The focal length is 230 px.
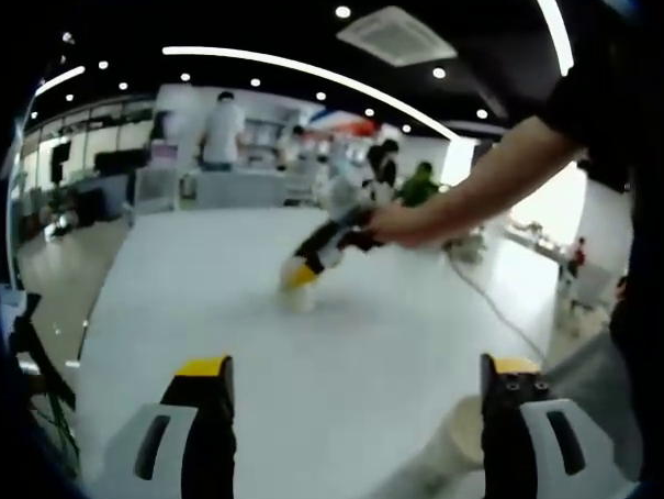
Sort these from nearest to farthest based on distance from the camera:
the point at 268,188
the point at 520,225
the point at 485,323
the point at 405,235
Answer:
the point at 405,235 → the point at 485,323 → the point at 268,188 → the point at 520,225

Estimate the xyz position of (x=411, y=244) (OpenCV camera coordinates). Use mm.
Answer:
(120, -8, 342)

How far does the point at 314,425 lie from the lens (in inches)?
7.98

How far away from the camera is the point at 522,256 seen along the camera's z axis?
1163mm

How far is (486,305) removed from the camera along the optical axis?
20.08 inches

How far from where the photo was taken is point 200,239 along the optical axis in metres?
0.64

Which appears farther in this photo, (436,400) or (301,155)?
(301,155)

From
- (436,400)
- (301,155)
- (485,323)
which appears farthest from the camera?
(301,155)

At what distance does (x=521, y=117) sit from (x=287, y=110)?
4791mm

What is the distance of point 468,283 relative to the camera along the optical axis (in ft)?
2.08

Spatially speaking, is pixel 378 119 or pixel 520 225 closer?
pixel 520 225

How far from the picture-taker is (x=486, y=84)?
2269 mm

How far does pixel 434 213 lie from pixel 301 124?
5.33 meters

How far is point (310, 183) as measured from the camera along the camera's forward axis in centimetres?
301.2

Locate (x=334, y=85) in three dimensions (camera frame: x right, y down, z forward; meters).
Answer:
(-0.031, -3.779, 4.424)

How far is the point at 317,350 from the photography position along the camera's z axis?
32.0cm

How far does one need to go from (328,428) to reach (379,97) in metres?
4.70

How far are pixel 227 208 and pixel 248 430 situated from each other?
1016mm

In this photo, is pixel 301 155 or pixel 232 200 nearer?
pixel 232 200

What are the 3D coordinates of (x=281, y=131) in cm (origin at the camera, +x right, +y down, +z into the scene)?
(-114.7, -259.1, 460.7)

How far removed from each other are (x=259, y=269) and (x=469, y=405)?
1.592ft

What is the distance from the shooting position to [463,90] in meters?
2.80

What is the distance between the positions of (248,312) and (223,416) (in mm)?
335
